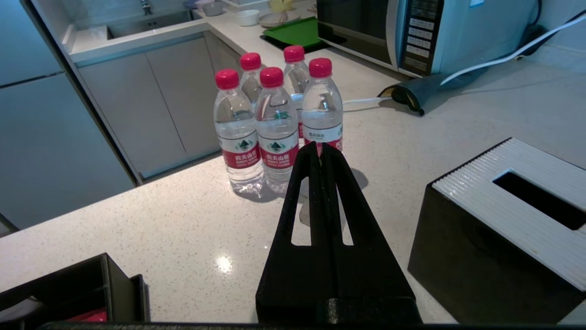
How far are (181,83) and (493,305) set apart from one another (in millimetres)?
1445

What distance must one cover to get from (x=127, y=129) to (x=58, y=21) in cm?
51.2

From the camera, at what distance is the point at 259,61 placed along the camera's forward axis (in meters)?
0.44

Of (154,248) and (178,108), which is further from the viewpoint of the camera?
(178,108)

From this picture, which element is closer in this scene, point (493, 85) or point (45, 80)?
point (493, 85)

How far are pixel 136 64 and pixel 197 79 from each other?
0.27 meters

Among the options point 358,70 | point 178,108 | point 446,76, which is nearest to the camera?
point 446,76

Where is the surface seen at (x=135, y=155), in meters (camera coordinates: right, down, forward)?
(-0.785, -0.072, 1.477)

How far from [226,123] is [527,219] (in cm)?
35.0

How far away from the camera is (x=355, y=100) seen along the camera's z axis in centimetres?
66.8

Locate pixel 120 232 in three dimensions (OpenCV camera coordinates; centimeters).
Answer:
(-27.8, 9.9, 47.9)

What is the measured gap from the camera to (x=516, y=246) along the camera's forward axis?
0.749 ft

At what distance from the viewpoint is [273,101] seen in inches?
15.80

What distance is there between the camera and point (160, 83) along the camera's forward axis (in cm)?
136.5

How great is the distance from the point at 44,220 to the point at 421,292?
5.472ft

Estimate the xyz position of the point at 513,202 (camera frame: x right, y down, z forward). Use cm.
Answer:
(19.3, 2.9, 26.2)

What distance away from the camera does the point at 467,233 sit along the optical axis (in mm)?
263

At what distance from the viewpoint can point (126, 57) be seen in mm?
1253

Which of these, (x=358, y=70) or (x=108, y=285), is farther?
(x=358, y=70)

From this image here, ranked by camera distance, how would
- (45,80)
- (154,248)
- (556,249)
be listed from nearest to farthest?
(556,249) → (154,248) → (45,80)

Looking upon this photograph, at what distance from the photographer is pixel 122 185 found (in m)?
1.48

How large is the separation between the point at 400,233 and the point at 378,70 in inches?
20.39

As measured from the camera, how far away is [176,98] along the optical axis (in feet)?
4.70
